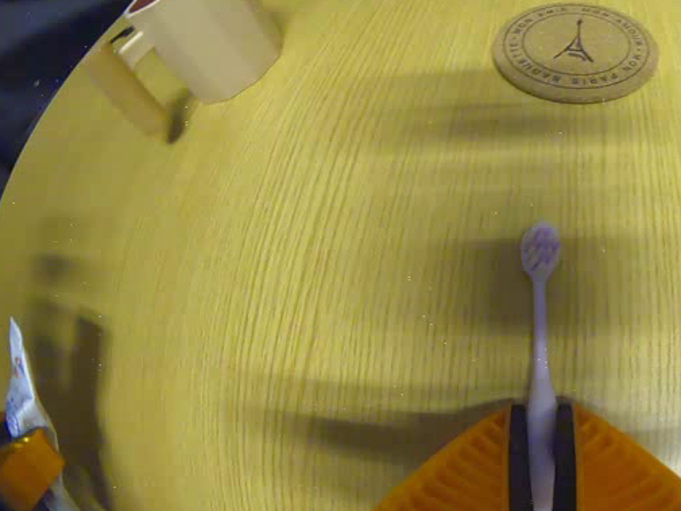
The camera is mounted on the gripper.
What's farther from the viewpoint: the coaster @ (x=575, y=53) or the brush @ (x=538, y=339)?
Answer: coaster
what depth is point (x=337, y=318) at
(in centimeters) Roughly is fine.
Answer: 18
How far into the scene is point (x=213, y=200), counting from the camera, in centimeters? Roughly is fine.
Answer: 24
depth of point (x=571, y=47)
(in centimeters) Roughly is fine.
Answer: 18
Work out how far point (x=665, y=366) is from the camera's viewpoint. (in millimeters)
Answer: 118
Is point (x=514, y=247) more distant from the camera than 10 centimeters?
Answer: yep
